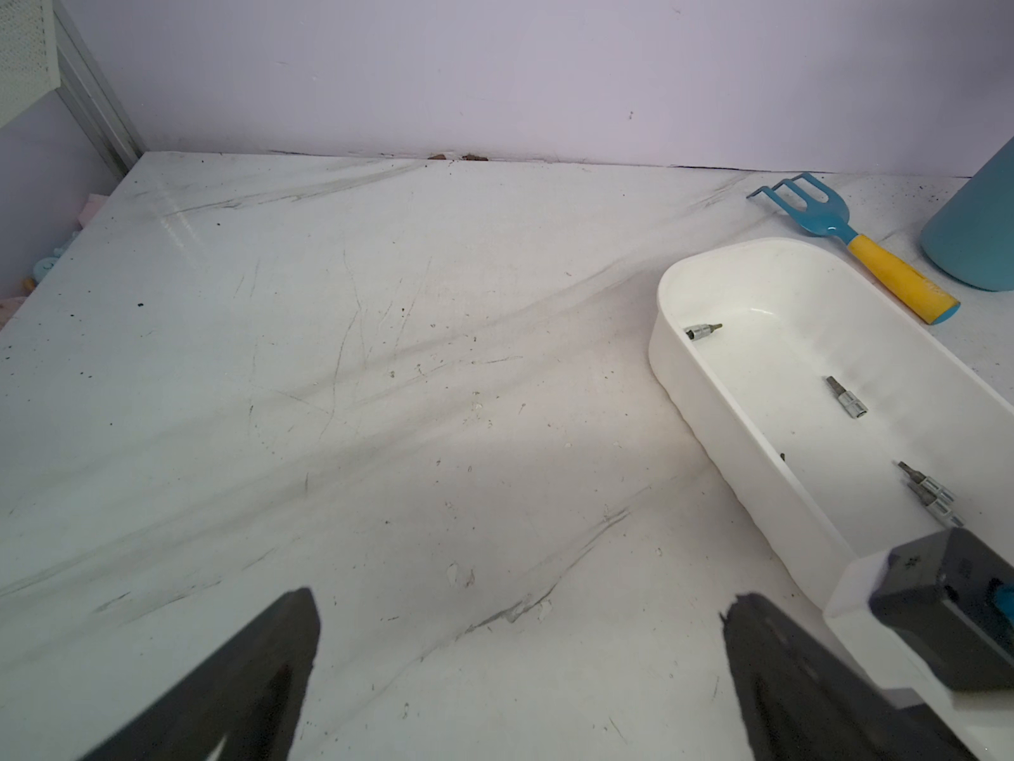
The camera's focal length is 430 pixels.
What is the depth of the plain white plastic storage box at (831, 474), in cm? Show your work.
Physical span ~ 17.2 cm
Edge pixels: (770, 543), (945, 348)
Span in pixels = sqrt((945 - 770)**2 + (543 - 348)**2) = 262 px
Depth = focal length * physical span / span in pixels = 430 * 17.2 / 262 = 28.2 cm
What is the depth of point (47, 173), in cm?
39.8
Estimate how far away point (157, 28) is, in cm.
39.3
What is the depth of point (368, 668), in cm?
21.8
